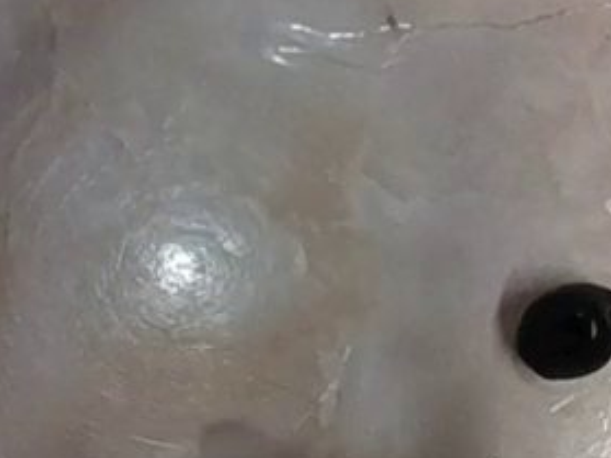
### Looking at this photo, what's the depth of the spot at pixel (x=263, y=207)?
roughly 5.0 inches

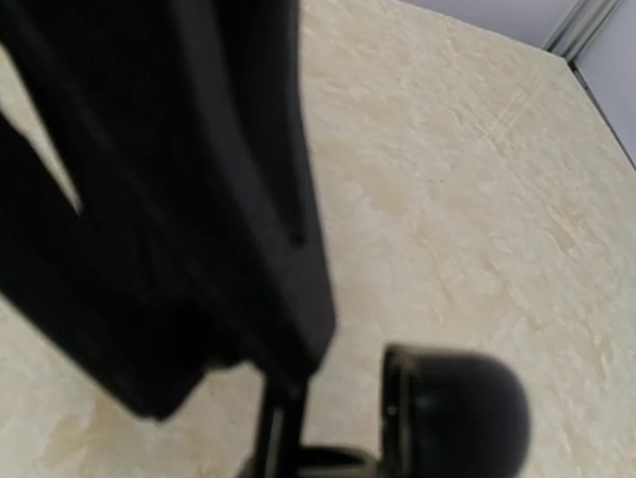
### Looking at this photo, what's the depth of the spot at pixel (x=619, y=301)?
roughly 21.7 inches

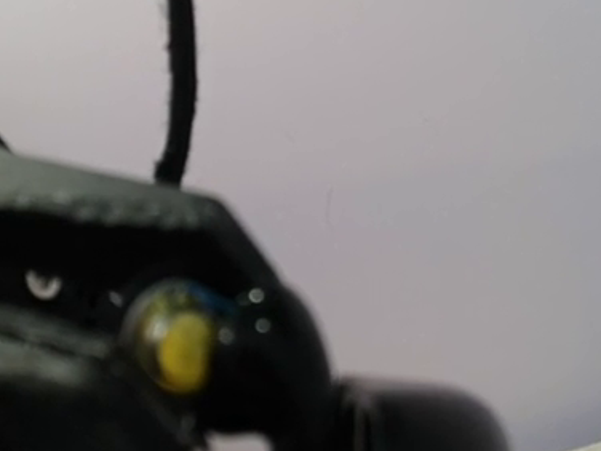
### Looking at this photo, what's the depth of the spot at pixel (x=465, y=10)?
roughly 32.5 inches

